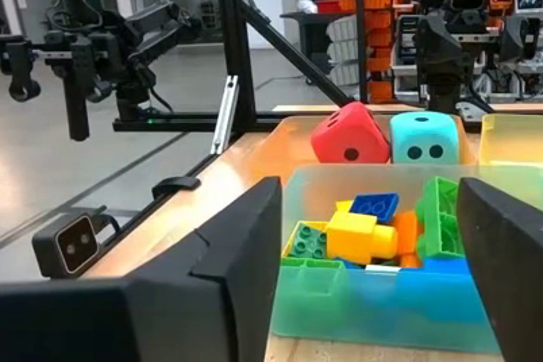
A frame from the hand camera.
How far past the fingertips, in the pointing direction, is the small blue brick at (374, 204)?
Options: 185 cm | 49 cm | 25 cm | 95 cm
25 cm
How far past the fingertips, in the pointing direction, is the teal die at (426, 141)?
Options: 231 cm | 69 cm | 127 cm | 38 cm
38 cm
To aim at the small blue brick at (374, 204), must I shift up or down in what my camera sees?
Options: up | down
down
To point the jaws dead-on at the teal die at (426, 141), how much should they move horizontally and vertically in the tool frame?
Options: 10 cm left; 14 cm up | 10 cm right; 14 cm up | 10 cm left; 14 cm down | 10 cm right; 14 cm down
10 cm right; 14 cm down
